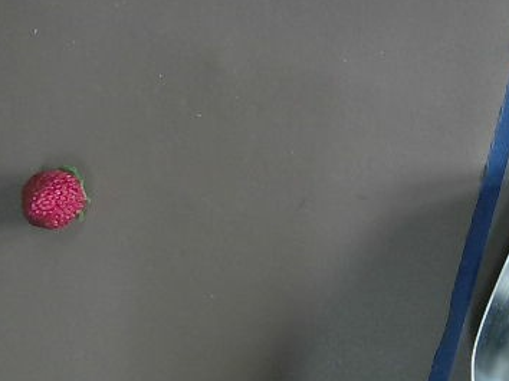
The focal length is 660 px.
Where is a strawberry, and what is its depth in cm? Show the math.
Location: (55, 200)
Opposite edges: (49, 169), (58, 227)
Size in pixels = sqrt((58 - 49)**2 + (227 - 169)**2) = 59 px
Real size ~ 3.1 cm
Distance from the camera = focal length * real size / size in pixels = 660 * 3.1 / 59 = 34.7 cm
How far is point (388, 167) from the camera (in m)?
0.353
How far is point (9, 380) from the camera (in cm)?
37.7
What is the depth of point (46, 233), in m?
0.372
